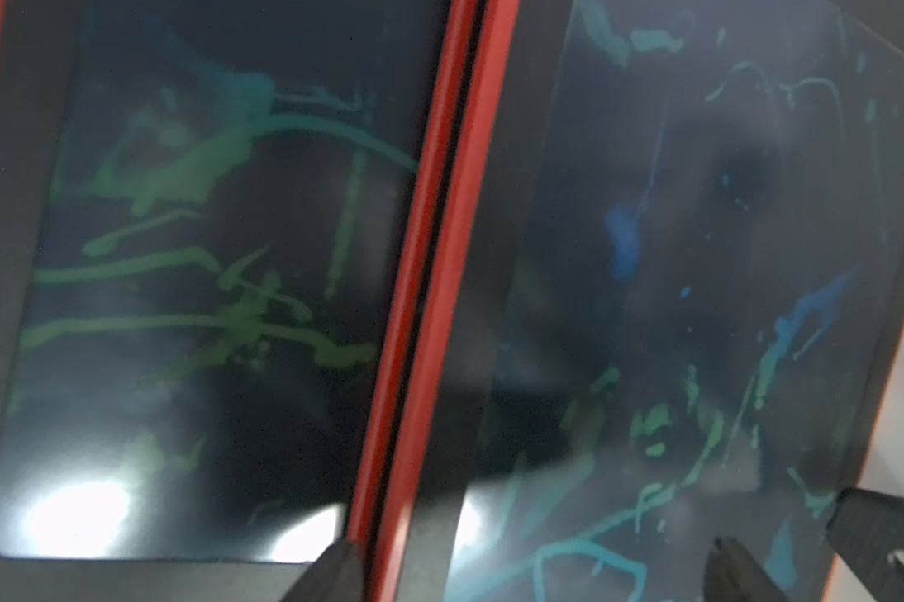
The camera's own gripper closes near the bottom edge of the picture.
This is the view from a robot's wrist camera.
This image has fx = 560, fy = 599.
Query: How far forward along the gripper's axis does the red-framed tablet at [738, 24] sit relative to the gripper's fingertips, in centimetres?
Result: About 6.4 cm, forward only.
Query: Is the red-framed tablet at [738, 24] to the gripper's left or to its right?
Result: Right!
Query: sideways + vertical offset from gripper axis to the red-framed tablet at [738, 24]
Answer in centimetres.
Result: It's 4.6 cm right and 7.7 cm up.
